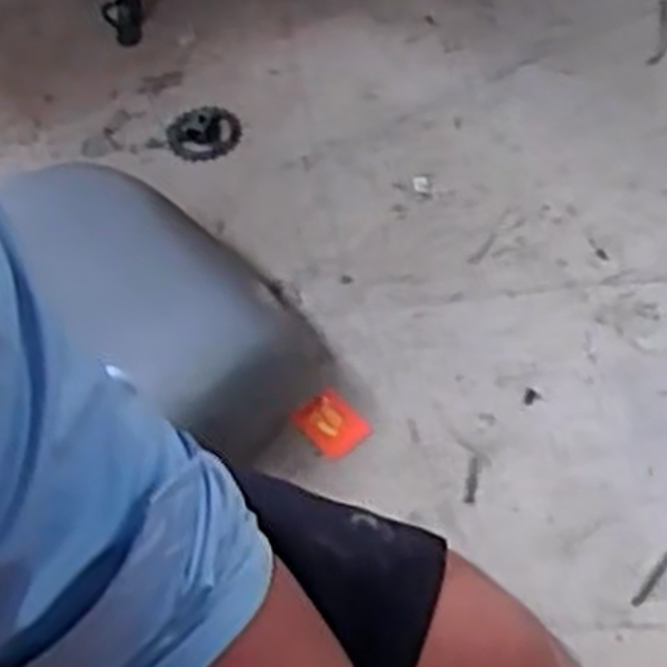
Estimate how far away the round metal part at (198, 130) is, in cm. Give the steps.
Endpoints: (165, 134), (241, 134)
Real size ≈ 8.6 cm
Size in the image = 241 − 165 = 76 px
Focal length ≈ 1180 px
Depth = focal length × real size ÷ size in the image = 1180 × 8.6 ÷ 76 = 133.5 cm
